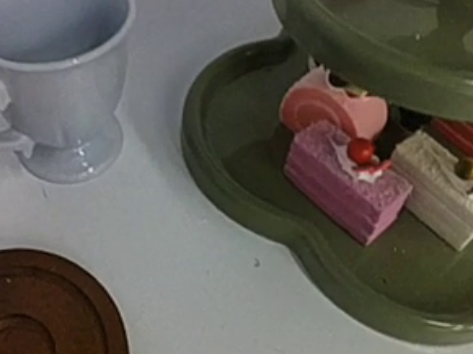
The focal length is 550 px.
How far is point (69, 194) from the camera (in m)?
0.29
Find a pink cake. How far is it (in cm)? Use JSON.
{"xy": [362, 203], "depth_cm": 28.8}
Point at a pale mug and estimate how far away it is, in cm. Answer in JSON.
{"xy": [46, 31], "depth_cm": 28.0}
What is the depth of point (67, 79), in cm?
23.3
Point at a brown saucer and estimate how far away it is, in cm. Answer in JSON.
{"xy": [17, 320], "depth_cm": 23.0}
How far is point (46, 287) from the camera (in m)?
0.24
